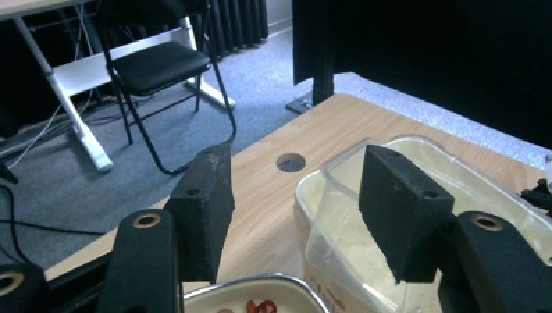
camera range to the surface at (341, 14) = 145.9 centimeters.
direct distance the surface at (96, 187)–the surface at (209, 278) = 150.9 centimeters.
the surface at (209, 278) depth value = 8.3 centimeters.
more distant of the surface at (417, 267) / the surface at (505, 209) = The surface at (505, 209).
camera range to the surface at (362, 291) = 19.8 centimeters.
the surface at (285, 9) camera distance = 265.1 centimeters.
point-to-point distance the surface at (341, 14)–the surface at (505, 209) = 141.3 centimeters.
